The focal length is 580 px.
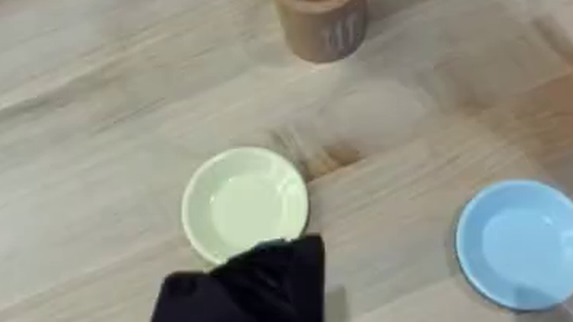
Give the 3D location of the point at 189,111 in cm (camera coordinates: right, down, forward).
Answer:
(-6.5, -3.3, 40.6)

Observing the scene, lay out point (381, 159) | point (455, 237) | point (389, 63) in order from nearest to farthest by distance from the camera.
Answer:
point (455, 237) < point (381, 159) < point (389, 63)

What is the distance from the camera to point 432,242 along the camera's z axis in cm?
35.2

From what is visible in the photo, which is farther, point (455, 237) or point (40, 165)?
point (40, 165)

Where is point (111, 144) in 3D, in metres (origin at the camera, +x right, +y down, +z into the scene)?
(-0.117, -0.010, 0.405)

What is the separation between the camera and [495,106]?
14.91 inches

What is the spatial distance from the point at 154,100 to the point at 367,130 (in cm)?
14.8

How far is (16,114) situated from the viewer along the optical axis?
0.423 metres

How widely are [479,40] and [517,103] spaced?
0.171ft

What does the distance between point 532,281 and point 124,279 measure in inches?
9.83

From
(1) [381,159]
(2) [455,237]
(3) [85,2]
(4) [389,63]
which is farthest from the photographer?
(3) [85,2]

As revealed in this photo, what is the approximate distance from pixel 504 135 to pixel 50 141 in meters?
0.304

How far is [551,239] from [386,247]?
0.324 ft

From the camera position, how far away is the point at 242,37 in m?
0.422

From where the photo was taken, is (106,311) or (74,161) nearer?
(106,311)

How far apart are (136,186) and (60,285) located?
7.8 centimetres

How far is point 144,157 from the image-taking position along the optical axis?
39.8 cm

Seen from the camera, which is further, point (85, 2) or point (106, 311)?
point (85, 2)

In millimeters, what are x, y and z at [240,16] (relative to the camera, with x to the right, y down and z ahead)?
(-31, -102, 428)

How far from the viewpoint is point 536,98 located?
377 mm

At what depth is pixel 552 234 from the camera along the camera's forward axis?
338mm

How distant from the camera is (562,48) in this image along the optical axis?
38.7cm

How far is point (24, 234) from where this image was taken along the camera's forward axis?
389 mm
